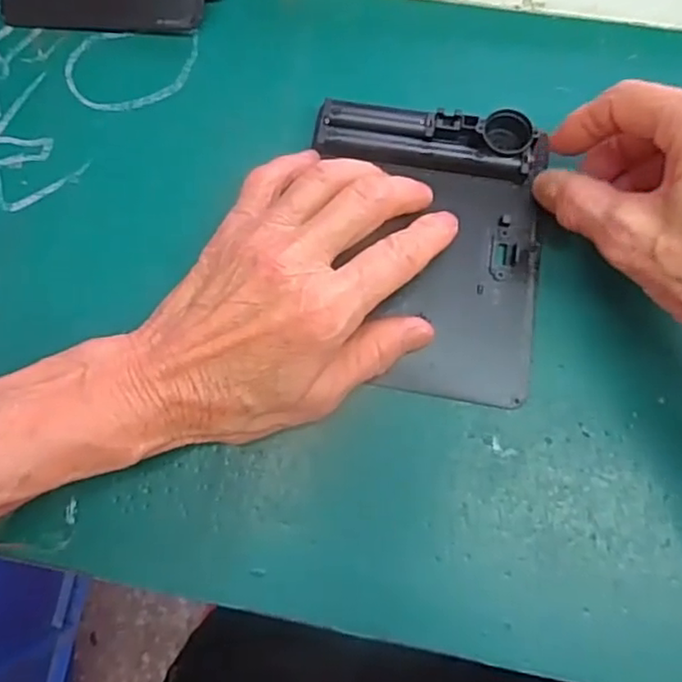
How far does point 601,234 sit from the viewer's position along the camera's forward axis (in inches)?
9.59

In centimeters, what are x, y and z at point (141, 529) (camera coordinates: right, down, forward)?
(-8.3, 7.5, 27.7)

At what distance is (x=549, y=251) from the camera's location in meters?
0.30

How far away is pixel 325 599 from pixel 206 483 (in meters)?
0.07

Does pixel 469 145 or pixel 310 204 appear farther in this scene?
pixel 469 145

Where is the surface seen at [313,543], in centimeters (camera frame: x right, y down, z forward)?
(-1.2, 7.9, 27.9)

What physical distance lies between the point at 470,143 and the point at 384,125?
4.0 cm

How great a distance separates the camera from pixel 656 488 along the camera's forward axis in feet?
0.91

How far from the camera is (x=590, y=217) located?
24.9cm

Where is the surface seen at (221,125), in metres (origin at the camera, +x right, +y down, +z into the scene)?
(-0.060, -0.109, 0.309)

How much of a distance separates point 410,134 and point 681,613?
22.1 cm

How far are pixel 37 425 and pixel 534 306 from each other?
0.676 ft

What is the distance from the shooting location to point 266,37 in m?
0.31

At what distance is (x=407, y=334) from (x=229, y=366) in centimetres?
7.5

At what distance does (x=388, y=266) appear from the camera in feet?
0.82

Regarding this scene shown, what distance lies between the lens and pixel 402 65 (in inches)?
12.08

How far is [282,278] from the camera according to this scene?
0.24 m

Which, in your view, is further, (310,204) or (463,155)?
(463,155)

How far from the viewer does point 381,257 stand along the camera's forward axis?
25.0cm

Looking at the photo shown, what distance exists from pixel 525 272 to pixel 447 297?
0.04m

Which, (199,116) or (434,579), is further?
(199,116)
